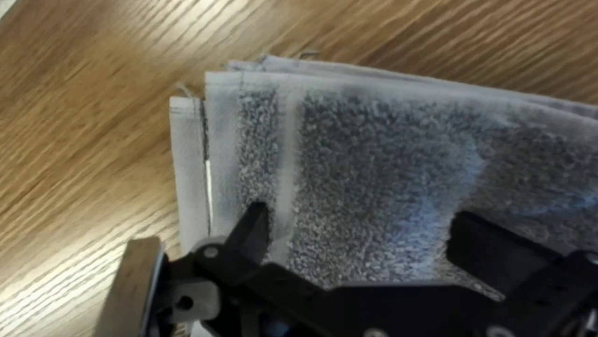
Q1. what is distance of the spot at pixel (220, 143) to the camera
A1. Approximately 16 cm.

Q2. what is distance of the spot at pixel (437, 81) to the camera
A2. Approximately 14 cm.

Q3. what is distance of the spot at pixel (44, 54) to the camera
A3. Approximately 16 cm.

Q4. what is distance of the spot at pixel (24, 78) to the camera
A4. Approximately 17 cm.

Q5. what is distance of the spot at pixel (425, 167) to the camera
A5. Approximately 15 cm.

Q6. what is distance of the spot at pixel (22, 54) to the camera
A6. Approximately 16 cm.

